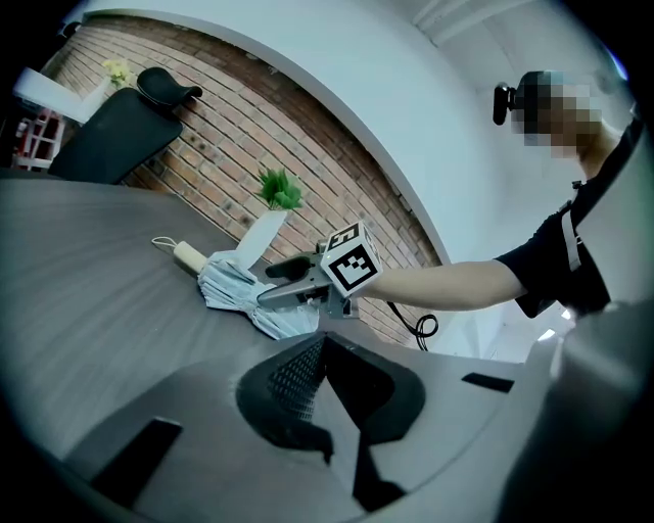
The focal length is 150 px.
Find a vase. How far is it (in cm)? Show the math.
Pixel: (264, 229)
Opposite edges: (249, 228), (270, 243)
Size in pixels = √((270 − 249)² + (243 − 228)²) = 26 px
Physical size ≈ 7.4 cm
Distance from the camera = focal length × physical size ÷ size in pixels = 150 × 7.4 ÷ 26 = 42.7 cm
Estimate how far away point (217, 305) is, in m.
0.21
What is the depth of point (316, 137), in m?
0.57
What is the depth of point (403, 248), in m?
0.89
